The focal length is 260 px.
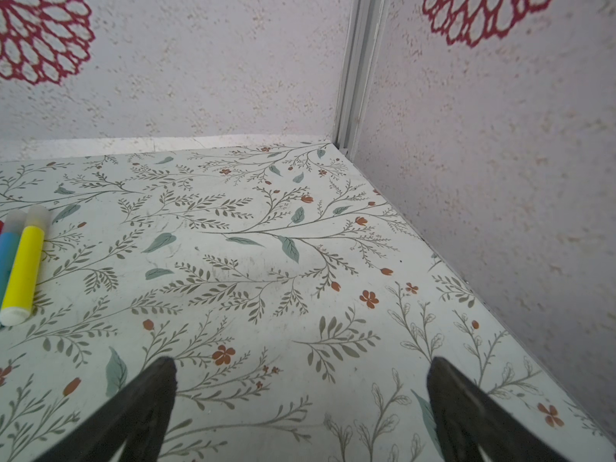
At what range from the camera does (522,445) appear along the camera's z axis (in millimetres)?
61

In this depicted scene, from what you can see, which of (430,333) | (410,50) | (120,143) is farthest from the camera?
(120,143)

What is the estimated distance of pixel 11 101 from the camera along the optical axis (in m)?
0.332

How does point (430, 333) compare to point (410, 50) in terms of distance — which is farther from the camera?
point (410, 50)

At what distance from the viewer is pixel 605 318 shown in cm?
21.2

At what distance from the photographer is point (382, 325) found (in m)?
0.216

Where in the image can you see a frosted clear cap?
[38,216]

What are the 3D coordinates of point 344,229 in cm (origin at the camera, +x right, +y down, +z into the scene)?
(4.2, -0.2, 29.9)

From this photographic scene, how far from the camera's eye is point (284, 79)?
17.02 inches

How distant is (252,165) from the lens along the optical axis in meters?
0.386

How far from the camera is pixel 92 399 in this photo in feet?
0.522

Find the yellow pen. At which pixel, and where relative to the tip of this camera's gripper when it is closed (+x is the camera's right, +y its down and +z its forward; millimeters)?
[22, 272], offset (-226, -17, 107)

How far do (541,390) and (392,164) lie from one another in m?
0.312

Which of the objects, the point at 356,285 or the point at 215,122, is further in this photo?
the point at 215,122

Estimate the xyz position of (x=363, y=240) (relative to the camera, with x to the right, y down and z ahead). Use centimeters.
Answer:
(6.1, 1.0, 28.9)

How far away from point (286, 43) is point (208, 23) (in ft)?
0.383

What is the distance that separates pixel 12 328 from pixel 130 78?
1.081 feet

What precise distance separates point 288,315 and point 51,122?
0.437m

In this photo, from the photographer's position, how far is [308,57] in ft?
1.391
